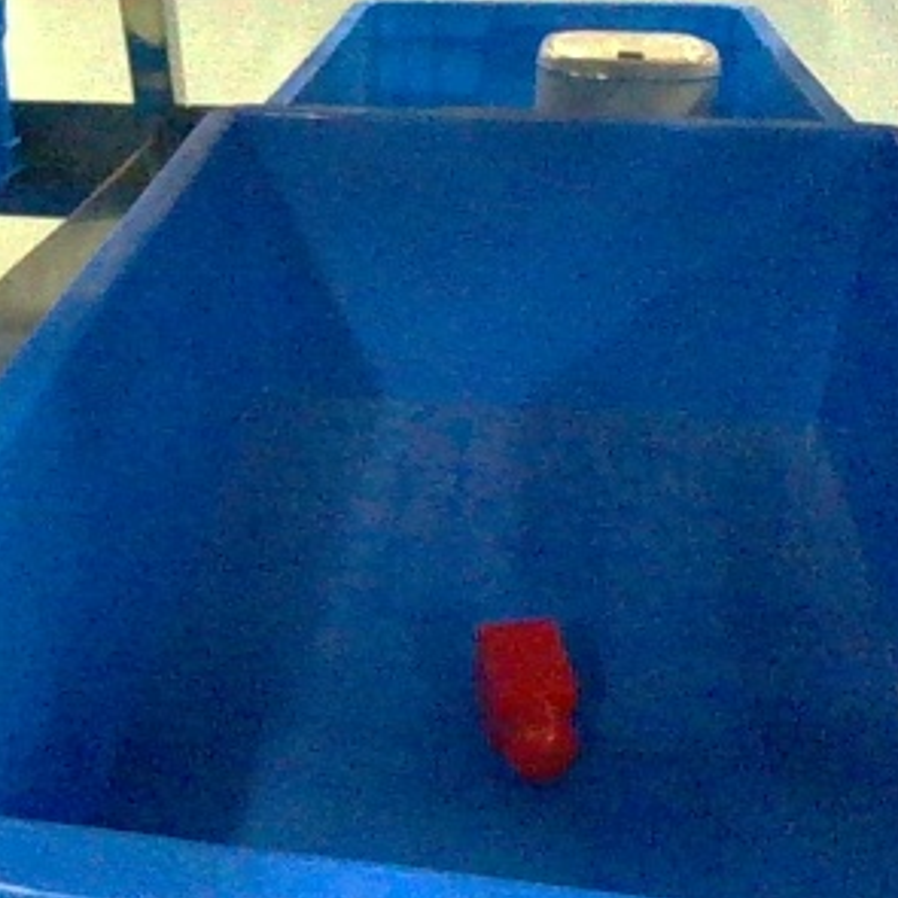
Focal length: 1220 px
### What's the end-to-end length of the red block? Roughly is fine.
61 mm end to end.

### Tell me how wide the red block is. Roughly is fine.
Maybe 37 mm.

### How far off is the red block from whoever took this picture? Roughly is fine.
The depth is 452 mm.

